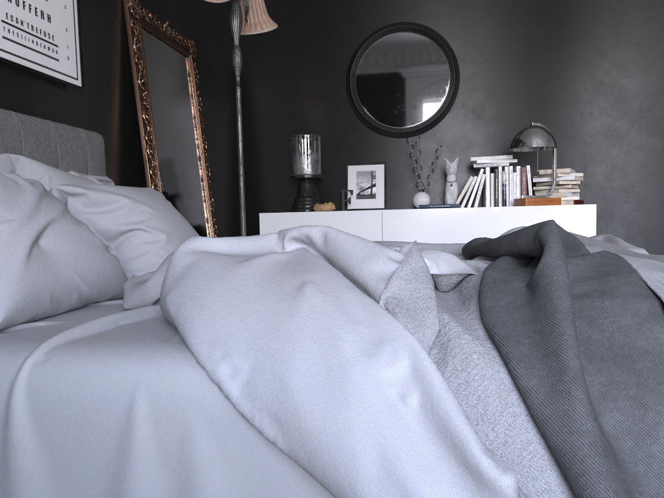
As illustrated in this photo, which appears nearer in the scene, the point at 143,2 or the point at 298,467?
the point at 298,467

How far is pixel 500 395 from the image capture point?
93 centimetres

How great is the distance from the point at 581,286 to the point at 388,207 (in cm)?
375

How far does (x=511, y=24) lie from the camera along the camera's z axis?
4.56m

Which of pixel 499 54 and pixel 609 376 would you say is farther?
pixel 499 54

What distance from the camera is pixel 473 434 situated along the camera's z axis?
86cm

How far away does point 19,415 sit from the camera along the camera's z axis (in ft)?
3.73

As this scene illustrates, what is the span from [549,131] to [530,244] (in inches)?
122

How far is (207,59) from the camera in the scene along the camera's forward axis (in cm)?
478

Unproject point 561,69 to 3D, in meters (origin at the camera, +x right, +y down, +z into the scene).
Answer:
(1.81, -1.51, 4.53)

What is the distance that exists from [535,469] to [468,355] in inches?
8.4

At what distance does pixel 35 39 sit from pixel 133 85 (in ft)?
2.91

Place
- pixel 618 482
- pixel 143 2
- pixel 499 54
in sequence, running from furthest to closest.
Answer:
1. pixel 499 54
2. pixel 143 2
3. pixel 618 482

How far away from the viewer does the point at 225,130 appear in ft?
16.4

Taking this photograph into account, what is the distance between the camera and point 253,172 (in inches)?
196

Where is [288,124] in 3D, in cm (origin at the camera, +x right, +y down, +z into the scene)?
(-37, -116, 491)

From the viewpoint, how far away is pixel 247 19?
3646mm

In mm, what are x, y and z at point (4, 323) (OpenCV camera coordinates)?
(-762, 146, 1339)

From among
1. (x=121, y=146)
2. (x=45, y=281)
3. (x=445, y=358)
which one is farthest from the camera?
(x=121, y=146)

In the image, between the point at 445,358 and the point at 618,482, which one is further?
the point at 445,358

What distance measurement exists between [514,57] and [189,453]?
14.3ft

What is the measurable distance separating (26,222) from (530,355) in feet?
4.21

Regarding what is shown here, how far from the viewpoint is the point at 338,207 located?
489cm
